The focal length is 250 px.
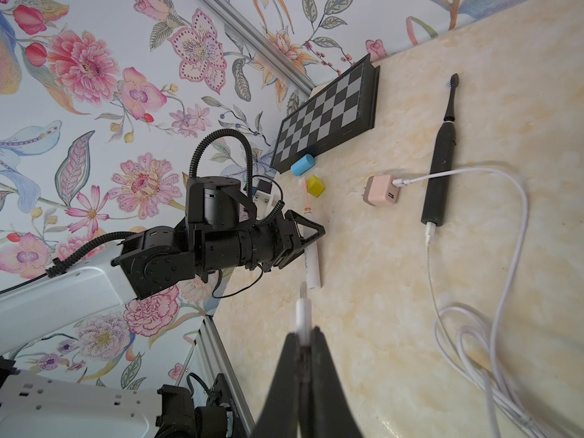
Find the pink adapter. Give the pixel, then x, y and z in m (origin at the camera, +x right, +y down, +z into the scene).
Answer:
(380, 189), at (0.132, -0.042, 0.356)

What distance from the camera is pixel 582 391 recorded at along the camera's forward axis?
17.6 centimetres

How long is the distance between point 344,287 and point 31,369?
0.732 metres

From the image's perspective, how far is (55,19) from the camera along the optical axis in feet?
1.660

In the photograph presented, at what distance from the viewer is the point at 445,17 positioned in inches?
15.72

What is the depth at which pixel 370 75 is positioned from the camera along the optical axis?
1.596 feet

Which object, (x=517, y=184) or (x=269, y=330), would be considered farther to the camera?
(x=269, y=330)

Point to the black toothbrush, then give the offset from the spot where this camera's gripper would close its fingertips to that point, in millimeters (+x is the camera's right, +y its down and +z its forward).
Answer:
[439, 159], offset (185, -120, 207)

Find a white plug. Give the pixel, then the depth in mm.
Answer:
[302, 308], 92 mm

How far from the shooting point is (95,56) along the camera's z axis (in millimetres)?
545

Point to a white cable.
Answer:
[495,322]

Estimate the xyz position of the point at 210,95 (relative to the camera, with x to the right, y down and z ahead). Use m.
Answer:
(-0.221, -0.313, 0.667)

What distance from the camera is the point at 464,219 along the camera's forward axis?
0.910 ft

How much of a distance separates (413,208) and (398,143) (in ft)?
0.401

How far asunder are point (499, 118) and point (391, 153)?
14.8 centimetres

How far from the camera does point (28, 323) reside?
0.252 m

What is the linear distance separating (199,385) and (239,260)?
1.431ft

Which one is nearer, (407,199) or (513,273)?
(513,273)

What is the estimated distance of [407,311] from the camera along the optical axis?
0.296 m

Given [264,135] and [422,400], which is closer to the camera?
[422,400]

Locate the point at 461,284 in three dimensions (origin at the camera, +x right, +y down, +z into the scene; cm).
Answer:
(18.4, 6.6, 25.9)
